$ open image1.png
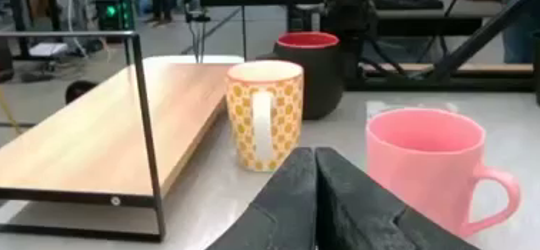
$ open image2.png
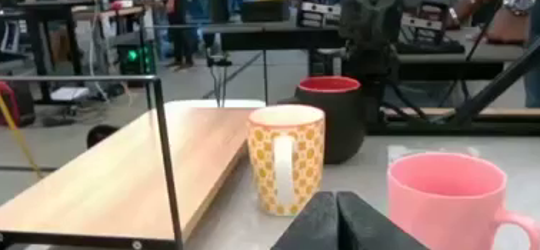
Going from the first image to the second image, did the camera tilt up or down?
up
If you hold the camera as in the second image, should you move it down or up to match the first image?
down
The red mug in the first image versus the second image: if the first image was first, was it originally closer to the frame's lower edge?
no
